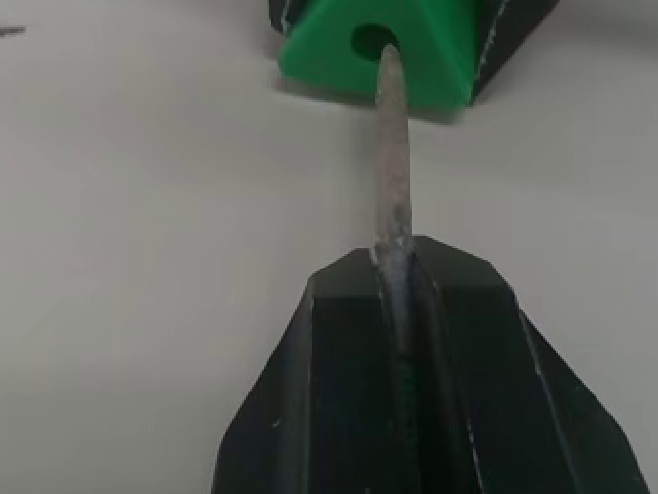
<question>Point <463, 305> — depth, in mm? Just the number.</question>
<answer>73</answer>
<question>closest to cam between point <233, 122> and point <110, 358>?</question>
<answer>point <110, 358></answer>
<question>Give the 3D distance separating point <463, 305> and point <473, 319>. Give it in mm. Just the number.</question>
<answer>2</answer>
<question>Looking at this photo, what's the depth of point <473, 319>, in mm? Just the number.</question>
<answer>71</answer>
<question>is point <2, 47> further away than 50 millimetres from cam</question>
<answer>Yes.</answer>
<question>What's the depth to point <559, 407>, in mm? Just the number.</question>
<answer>67</answer>
